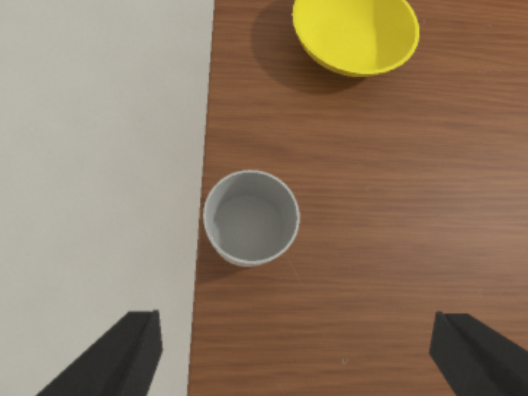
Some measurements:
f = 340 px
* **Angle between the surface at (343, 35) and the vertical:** 90 degrees
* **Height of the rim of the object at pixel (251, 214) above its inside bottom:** 3.9 cm
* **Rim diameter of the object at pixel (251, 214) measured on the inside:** 5.6 cm
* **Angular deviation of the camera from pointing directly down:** 19 degrees
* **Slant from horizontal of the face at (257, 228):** 0 degrees
